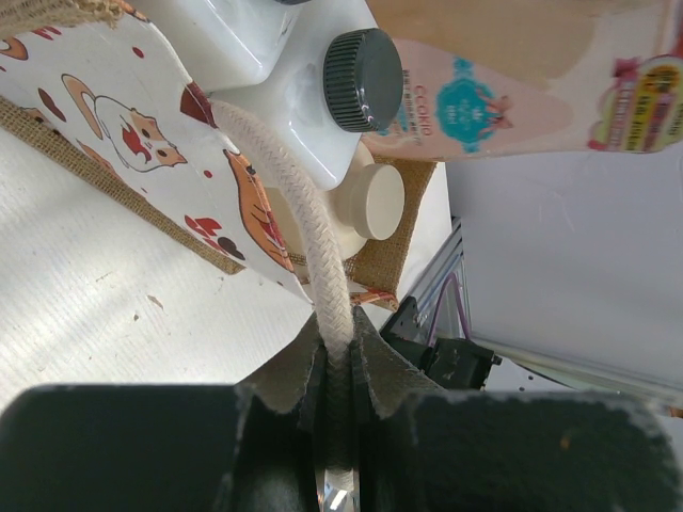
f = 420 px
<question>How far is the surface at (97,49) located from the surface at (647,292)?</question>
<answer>30.1 in</answer>
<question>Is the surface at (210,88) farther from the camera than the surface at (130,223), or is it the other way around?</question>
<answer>The surface at (130,223)</answer>
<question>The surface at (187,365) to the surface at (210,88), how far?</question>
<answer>9.3 in</answer>
